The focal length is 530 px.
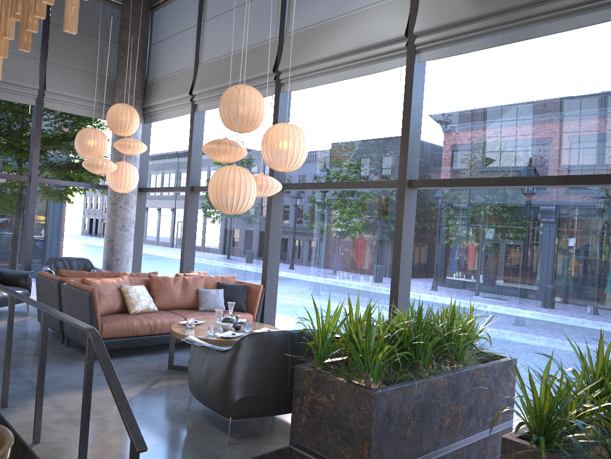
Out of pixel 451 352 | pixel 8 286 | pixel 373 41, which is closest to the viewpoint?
pixel 451 352

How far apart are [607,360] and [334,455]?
176cm

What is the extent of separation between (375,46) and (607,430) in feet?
14.4

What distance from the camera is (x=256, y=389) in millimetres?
3580

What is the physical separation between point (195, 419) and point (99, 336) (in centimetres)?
146

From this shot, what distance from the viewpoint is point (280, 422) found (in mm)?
3994

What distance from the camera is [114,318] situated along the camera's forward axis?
5.59 meters

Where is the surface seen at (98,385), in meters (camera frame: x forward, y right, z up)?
(4.56, -1.78, -1.34)

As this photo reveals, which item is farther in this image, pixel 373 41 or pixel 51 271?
pixel 51 271

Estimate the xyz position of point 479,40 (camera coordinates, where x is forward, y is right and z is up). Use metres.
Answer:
(4.78, 1.57, 1.70)

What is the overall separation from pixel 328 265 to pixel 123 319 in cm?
234

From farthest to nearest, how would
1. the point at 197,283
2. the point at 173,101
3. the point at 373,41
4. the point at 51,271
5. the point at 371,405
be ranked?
the point at 173,101
the point at 51,271
the point at 197,283
the point at 373,41
the point at 371,405

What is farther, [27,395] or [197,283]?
[197,283]

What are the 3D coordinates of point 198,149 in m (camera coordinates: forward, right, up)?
(8.35, -1.68, 1.26)

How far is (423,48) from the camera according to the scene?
518 centimetres

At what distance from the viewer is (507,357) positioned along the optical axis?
4340 mm

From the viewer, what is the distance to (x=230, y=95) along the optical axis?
514 cm

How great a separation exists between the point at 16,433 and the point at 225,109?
3218 millimetres

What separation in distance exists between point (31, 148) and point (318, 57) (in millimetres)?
5376

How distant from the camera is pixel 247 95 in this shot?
16.8 ft

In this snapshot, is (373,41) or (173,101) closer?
(373,41)

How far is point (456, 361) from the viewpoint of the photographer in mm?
3844

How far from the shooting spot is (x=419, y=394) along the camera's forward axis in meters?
3.39
